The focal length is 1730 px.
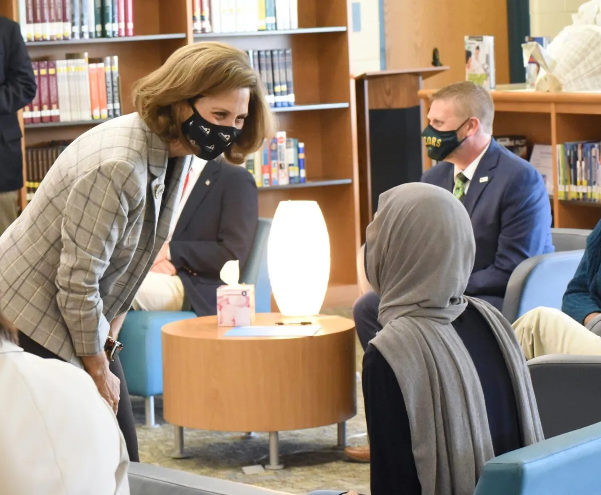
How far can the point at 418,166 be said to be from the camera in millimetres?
11052

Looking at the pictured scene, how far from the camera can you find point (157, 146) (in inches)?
146

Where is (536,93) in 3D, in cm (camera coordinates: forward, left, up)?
(891, -122, 79)

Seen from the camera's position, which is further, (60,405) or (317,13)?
(317,13)

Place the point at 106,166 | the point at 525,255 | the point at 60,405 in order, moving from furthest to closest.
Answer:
the point at 525,255, the point at 106,166, the point at 60,405

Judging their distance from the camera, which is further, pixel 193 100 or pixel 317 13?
pixel 317 13

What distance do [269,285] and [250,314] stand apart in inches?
43.5

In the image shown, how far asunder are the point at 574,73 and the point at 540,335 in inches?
168

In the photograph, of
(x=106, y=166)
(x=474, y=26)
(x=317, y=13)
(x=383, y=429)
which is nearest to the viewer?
(x=383, y=429)

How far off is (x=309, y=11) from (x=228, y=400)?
5.26 metres

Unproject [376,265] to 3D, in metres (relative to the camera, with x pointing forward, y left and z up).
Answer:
(3.27, -0.14, -0.03)

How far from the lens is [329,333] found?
584cm

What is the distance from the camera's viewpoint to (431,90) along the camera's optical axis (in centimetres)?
1034

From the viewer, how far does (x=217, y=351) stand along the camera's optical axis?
226 inches

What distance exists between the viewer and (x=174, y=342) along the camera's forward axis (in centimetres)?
592

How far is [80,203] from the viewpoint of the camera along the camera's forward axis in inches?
138

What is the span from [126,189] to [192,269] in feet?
11.8

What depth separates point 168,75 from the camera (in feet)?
12.5

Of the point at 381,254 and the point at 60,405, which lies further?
the point at 381,254

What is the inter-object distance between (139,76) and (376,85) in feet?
5.71

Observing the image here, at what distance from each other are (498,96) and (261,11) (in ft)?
5.11

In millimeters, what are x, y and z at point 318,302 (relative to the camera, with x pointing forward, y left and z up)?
(6510, -67, -206)

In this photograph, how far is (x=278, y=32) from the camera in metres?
10.1
